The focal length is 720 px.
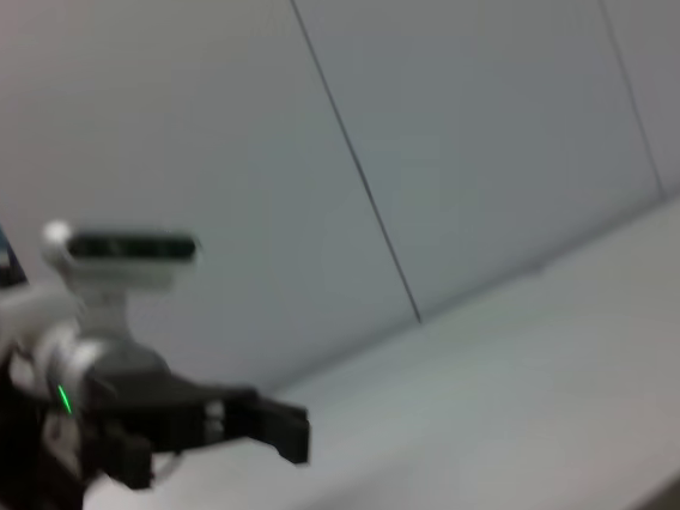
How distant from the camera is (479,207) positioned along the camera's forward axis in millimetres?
935

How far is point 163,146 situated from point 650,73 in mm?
644

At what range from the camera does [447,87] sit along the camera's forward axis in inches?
35.20

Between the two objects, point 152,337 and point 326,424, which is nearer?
point 326,424

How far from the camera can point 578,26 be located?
3.060 ft

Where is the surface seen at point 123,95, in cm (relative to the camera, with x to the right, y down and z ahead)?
(-23.3, -17.3, 78.3)

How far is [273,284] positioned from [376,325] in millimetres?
133

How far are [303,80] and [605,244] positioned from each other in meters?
0.387

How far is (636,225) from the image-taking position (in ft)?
2.726

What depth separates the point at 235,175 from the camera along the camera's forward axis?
0.835m

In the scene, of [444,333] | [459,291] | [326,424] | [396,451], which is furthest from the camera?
[459,291]

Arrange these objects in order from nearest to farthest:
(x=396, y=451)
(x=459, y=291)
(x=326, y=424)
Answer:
(x=396, y=451) → (x=326, y=424) → (x=459, y=291)

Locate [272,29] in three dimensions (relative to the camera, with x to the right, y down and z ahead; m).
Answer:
(-0.076, -0.254, 0.818)

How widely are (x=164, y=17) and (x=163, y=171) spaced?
165 millimetres

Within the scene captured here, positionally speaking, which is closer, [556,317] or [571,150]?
[556,317]

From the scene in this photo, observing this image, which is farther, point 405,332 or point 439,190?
point 439,190

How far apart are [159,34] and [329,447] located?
1.552 feet

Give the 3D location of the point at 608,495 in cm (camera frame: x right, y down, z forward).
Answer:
(15.4, 13.8, 42.3)

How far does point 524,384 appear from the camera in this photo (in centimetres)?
58.2

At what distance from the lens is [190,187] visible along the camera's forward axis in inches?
32.37

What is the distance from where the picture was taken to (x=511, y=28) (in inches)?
35.65

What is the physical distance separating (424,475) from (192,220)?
1.432ft

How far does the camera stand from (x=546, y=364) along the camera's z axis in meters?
0.601
